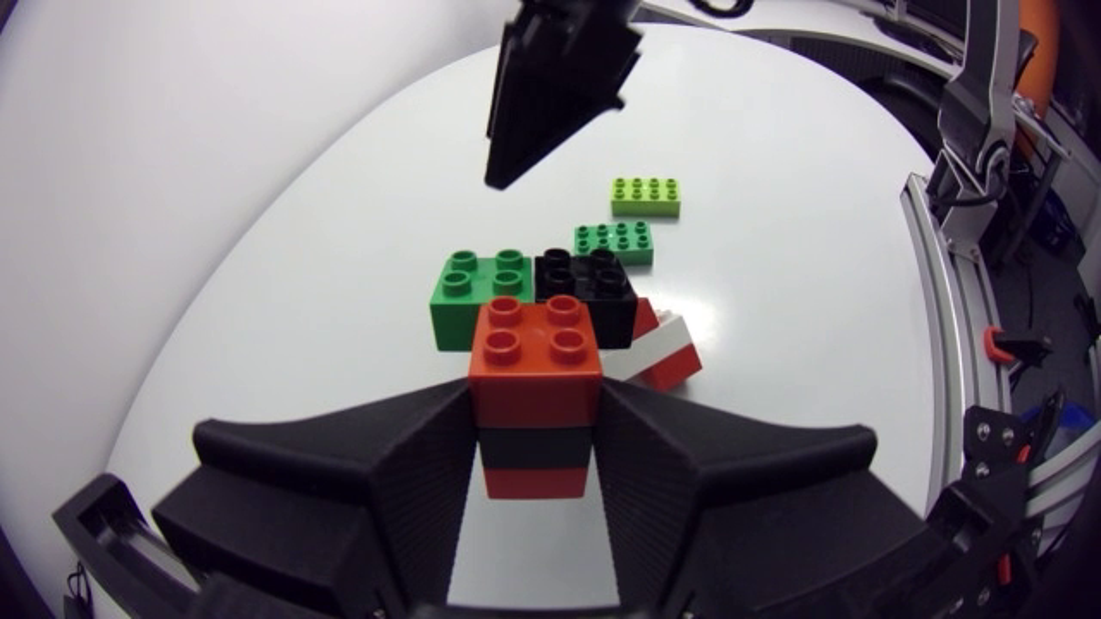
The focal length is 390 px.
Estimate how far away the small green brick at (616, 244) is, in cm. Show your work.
Real span ~ 6.2 cm
Endpoints: (575, 244), (652, 244)
Span in pixels = 652 - 575 = 77 px
Distance from the camera = focal length * real span / span in pixels = 390 * 6.2 / 77 = 31.4 cm
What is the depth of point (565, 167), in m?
0.415
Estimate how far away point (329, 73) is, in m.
0.580
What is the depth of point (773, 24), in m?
0.689
